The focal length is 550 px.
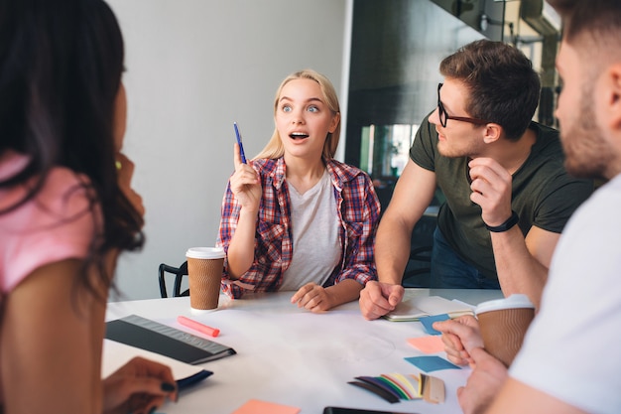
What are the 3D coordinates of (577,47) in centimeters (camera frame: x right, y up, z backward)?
(40, 24, -82)

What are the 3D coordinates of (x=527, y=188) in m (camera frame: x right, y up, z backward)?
(0.75, 0.07, -1.90)

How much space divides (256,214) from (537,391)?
4.29 ft

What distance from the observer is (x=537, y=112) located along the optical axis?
3.54 metres

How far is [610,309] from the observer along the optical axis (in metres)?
0.60

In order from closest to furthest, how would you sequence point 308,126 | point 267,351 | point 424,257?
point 267,351
point 308,126
point 424,257

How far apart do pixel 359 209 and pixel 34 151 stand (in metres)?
1.64

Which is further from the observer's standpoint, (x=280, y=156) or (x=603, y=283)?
(x=280, y=156)

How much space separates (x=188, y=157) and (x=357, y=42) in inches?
71.2

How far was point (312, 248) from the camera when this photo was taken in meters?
2.11

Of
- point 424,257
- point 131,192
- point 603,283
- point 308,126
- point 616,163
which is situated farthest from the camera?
point 424,257

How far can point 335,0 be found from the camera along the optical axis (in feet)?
14.0

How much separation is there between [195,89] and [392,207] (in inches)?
65.7

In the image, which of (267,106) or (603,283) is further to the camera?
(267,106)

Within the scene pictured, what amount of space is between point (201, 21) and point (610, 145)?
2982mm

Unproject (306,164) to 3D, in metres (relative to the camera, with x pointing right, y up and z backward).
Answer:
(-0.02, 0.17, -2.18)

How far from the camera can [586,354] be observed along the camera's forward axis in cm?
60

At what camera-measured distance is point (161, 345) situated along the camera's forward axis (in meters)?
1.19

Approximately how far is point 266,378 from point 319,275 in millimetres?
1026

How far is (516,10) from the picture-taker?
3.66 m

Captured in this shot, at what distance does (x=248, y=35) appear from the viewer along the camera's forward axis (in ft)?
11.9

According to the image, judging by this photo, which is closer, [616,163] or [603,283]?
[603,283]

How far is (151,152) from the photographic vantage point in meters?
3.18
